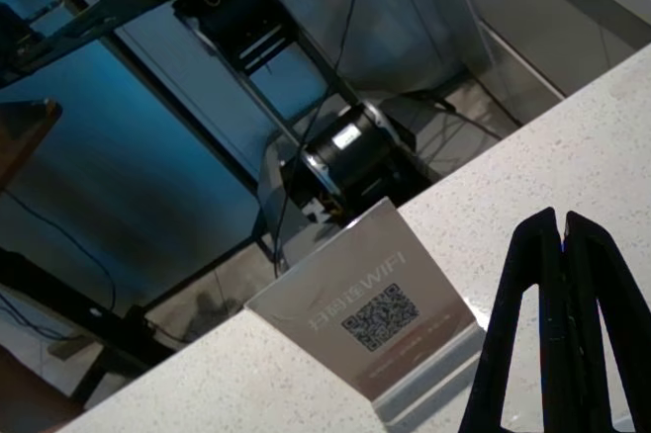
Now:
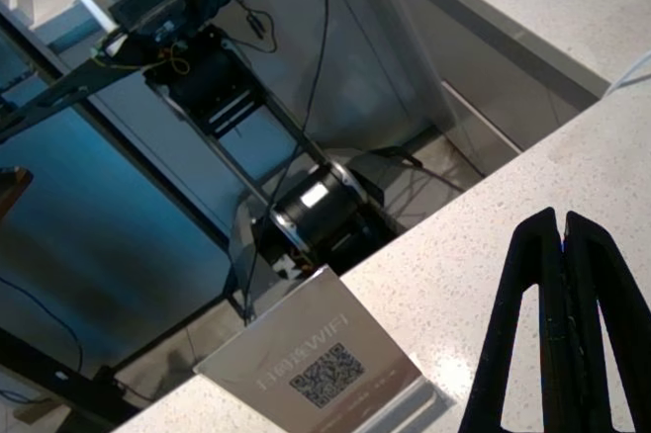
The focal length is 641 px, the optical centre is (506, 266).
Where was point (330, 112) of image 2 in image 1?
[362, 51]
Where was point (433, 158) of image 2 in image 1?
[466, 103]
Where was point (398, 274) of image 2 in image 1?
[448, 214]
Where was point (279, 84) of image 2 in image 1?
[311, 20]
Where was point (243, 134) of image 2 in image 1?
[274, 72]
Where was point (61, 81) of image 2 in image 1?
[88, 11]
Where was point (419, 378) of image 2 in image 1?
[473, 324]
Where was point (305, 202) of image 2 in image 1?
[337, 143]
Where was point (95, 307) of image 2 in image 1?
[125, 247]
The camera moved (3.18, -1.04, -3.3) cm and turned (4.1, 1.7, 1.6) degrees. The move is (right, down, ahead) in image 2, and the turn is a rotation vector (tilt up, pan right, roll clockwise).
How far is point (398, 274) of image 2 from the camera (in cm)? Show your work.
Match in image 1: (448, 214)
Lens distortion: small
Without the rotation = (448, 214) rotated by (-4.1, -1.7, -1.6) degrees = (428, 262)
Disparity in x = 428 - 398 = 30 px
Pixels from centre = 428 - 506 = -78 px
Depth = (focal length * move right - pixels from centre * move ahead) / disparity = (641 * 3.18 - (-78) * (-3.3)) / 30 = (2038.38 - 257.4) / 30 = 1780.98 / 30 = 59.4 cm
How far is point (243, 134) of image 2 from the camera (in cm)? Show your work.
Match in image 1: (274, 72)
Lens distortion: small
Without the rotation = (274, 72) rotated by (-4.1, -1.7, -1.6) degrees = (252, 126)
Disparity in x = 252 - 243 = 9 px, too small to triangulate
Depth by eye ~ 141.7 cm
